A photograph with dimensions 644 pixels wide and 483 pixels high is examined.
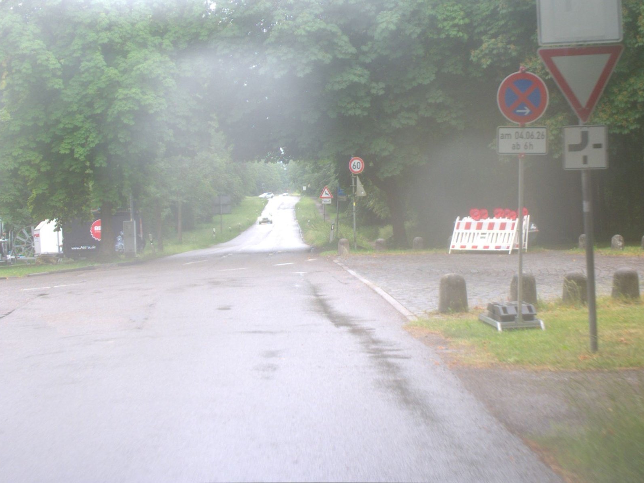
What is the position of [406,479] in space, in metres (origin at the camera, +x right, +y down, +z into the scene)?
(0.48, 1.34, 7.81)

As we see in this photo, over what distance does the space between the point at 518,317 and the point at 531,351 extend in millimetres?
2427

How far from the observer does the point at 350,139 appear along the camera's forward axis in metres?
51.3

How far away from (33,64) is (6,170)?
13.3 feet

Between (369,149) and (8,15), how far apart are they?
14.9 metres

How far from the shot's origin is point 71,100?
170ft

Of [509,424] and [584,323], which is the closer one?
[509,424]

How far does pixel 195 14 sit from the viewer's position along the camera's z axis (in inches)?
2128

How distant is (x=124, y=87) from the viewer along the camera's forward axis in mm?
50175

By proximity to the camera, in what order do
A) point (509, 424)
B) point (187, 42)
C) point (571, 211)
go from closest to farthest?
point (509, 424)
point (187, 42)
point (571, 211)

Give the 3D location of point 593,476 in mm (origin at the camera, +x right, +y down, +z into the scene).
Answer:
(1533, 1317, 7805)

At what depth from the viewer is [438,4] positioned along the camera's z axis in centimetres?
4978

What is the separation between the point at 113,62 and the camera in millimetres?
50025

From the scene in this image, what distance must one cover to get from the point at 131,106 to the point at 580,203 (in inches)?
945

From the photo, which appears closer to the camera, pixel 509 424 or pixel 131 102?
pixel 509 424

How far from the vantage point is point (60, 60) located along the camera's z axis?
1984 inches

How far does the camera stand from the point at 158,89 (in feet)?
164

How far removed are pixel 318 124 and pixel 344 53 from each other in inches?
135

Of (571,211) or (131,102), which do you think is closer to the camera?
(131,102)

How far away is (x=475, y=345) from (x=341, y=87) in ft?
118

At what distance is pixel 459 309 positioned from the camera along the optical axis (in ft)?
59.5

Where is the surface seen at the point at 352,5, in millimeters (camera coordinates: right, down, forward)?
(1110, -8600, 50538)

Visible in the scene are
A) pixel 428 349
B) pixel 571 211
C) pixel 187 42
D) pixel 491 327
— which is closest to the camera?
pixel 428 349
